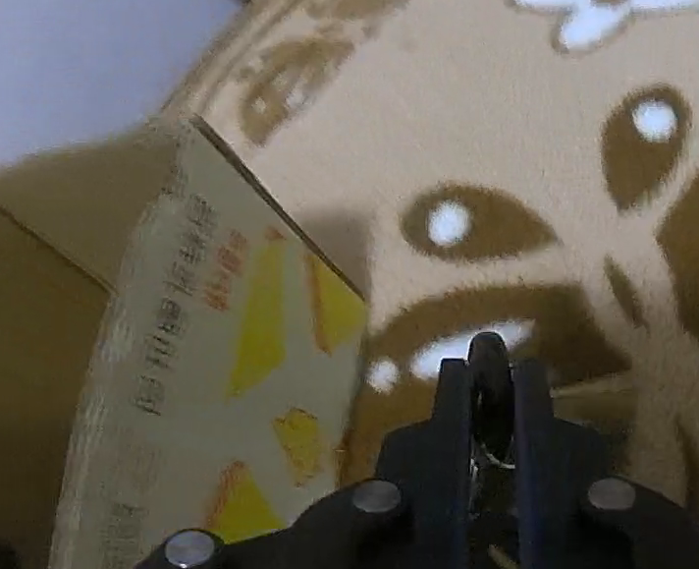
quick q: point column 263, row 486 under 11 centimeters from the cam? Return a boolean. False
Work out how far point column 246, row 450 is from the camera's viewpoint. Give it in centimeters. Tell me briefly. Point column 246, row 450 sits 16.8 centimeters from the camera.
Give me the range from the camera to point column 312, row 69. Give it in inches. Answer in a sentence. In this image, the depth of point column 312, row 69 is roughly 14.0 inches.
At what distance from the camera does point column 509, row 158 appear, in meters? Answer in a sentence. Seen from the camera, point column 509, row 158 lies at a depth of 0.238 meters.
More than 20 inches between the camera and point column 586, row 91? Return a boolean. False
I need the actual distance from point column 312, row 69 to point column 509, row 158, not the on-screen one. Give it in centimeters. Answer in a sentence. The actual distance between point column 312, row 69 and point column 509, row 158 is close to 16.8 centimeters.
